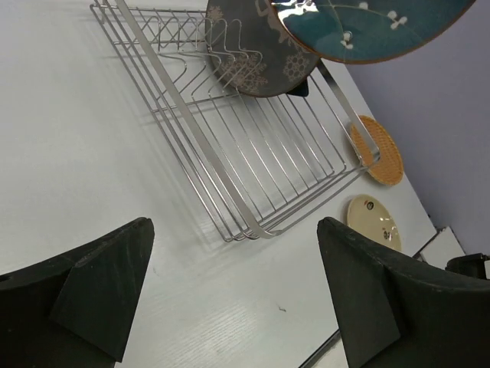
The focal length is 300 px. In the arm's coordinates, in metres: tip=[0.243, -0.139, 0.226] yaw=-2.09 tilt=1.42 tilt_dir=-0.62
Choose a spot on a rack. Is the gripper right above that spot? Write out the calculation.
Rack: at (262, 161)
Where the gripper would land: (134, 289)
Error right in the image: about 0.166 m
Error up in the image: about 0.213 m
Image right, in the arm's axes = (cos(yaw), sin(yaw)) = (cos(-2.09), sin(-2.09)) = (-0.496, -0.868)
Image up, in the arm's axes = (-sin(yaw), cos(yaw)) = (0.868, -0.496)
Move = error right * image right + error up * image up = 0.166 * (-0.496, -0.868) + 0.213 * (0.868, -0.496) = (0.103, -0.250) m
Target = tip + move = (0.243, -0.139) + (0.103, -0.250) = (0.346, -0.389) m
Length of the move = sqrt(0.103^2 + (-0.250)^2) = 0.270 m
Lined up (within 0.02 m)? 0.270 >= 0.02, so no
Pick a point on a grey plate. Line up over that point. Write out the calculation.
Grey plate: at (269, 70)
Where the gripper would land: (134, 289)
Error right in the image: about 0.120 m
Error up in the image: about 0.302 m
Image right, in the arm's axes = (cos(yaw), sin(yaw)) = (cos(-2.09), sin(-2.09)) = (-0.496, -0.868)
Image up, in the arm's axes = (-sin(yaw), cos(yaw)) = (0.868, -0.496)
Move = error right * image right + error up * image up = 0.120 * (-0.496, -0.868) + 0.302 * (0.868, -0.496) = (0.203, -0.254) m
Target = tip + move = (0.243, -0.139) + (0.203, -0.254) = (0.446, -0.393) m
Length of the move = sqrt(0.203^2 + (-0.254)^2) = 0.325 m
Lined up already (within 0.02 m)? 0.325 >= 0.02, so no
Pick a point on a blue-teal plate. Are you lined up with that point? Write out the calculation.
Blue-teal plate: at (346, 31)
Where the gripper would land: (134, 289)
Error right in the image: about 0.121 m
Error up in the image: about 0.232 m
Image right, in the arm's axes = (cos(yaw), sin(yaw)) = (cos(-2.09), sin(-2.09)) = (-0.496, -0.868)
Image up, in the arm's axes = (-sin(yaw), cos(yaw)) = (0.868, -0.496)
Move = error right * image right + error up * image up = 0.121 * (-0.496, -0.868) + 0.232 * (0.868, -0.496) = (0.141, -0.220) m
Target = tip + move = (0.243, -0.139) + (0.141, -0.220) = (0.384, -0.359) m
Length of the move = sqrt(0.141^2 + (-0.220)^2) = 0.261 m
Lined up (within 0.02 m)? 0.261 >= 0.02, so no
